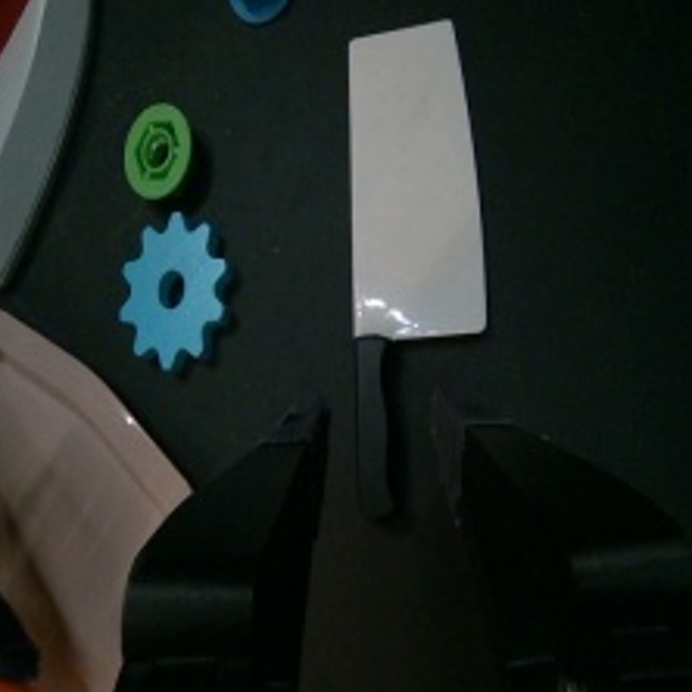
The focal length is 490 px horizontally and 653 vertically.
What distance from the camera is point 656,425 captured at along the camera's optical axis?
0.18m

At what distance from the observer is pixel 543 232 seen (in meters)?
0.20

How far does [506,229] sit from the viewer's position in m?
0.20

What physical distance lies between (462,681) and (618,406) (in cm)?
9.7

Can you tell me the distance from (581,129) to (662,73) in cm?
3.5

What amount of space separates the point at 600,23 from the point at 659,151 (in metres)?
0.05

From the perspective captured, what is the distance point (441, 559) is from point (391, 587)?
22 millimetres

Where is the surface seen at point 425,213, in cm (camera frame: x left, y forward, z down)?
(-3.3, 20.5, -4.2)

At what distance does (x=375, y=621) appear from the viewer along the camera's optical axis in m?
0.19

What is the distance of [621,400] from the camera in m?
0.18

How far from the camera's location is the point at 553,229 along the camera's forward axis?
0.638ft

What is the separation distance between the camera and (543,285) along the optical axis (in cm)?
19.2

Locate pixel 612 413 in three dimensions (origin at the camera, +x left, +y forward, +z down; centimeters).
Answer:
(-10.0, 18.1, 1.9)

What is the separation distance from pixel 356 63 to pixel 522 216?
0.298 ft

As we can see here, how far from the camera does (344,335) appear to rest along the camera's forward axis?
0.21 m

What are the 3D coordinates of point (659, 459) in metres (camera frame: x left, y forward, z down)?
(-0.115, 0.175, 0.031)

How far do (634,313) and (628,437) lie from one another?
0.04 m

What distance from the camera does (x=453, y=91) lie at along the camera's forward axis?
210mm
